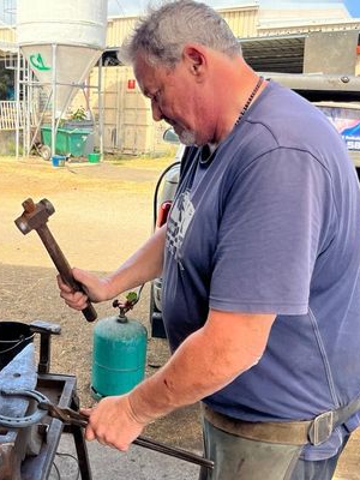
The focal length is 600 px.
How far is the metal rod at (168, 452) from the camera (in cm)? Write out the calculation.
Endpoints: (135, 439), (213, 464)
True span ≈ 24.5 cm
Span in pixels = √((213 - 135)² + (464 - 439)²) = 82 px
Distance = focal length · true span / span in pixels = 600 · 24.5 / 82 = 179.3 cm
